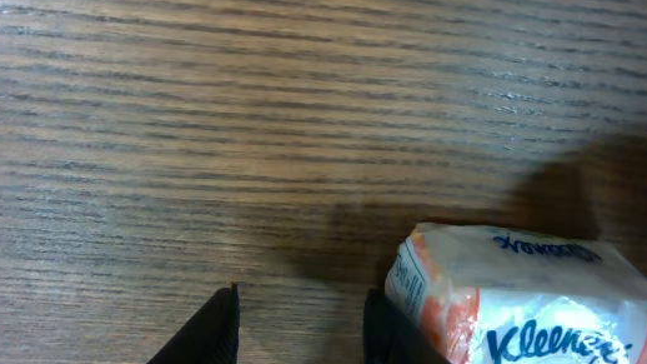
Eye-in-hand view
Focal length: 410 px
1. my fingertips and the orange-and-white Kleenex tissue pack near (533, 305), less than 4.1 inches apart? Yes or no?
yes
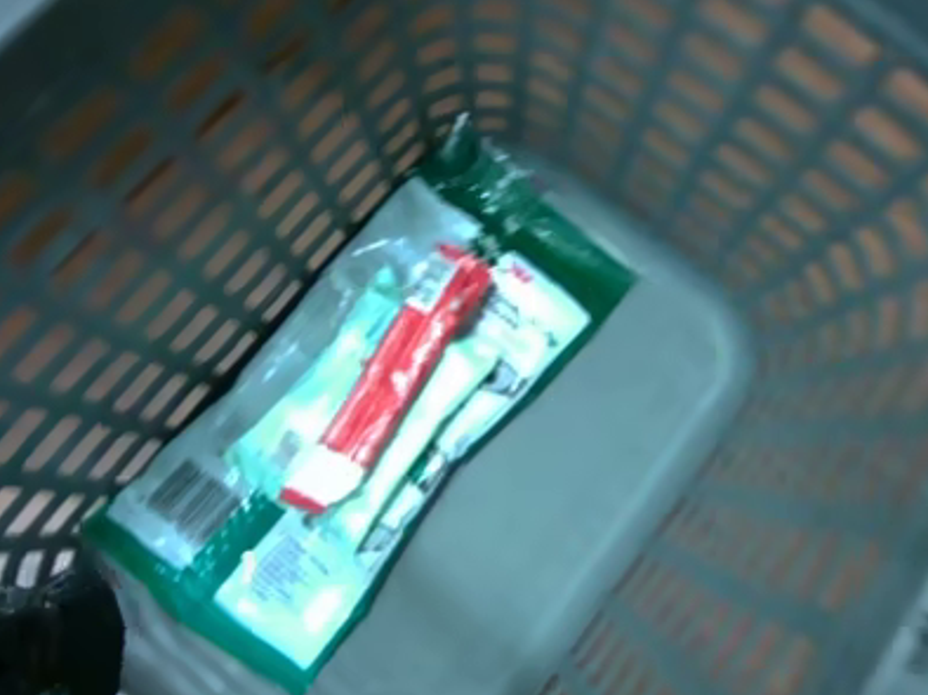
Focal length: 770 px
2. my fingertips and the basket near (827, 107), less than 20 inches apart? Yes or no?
yes
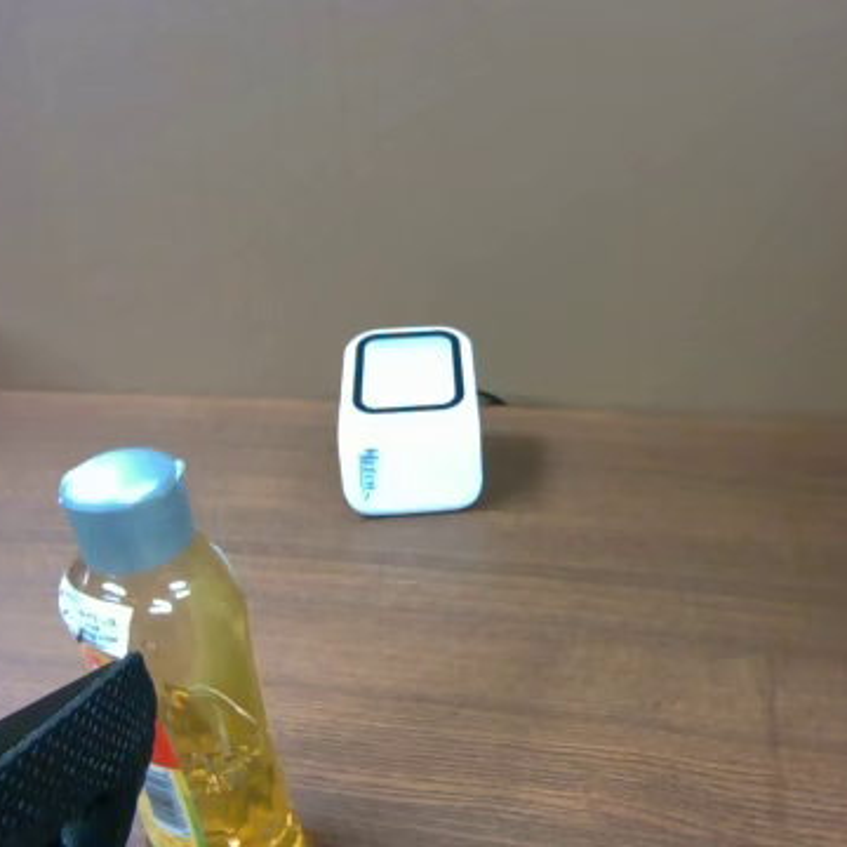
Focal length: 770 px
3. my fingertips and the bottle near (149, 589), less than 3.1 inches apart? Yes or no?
no
